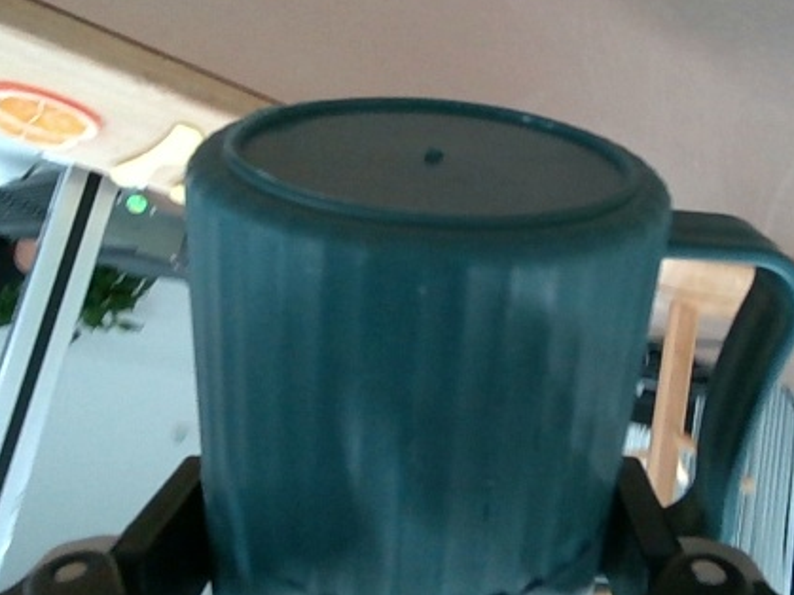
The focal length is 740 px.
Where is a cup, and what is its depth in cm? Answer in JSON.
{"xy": [423, 374], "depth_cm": 9.2}
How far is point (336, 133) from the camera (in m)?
0.113
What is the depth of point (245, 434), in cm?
10.3
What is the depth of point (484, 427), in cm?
9.6
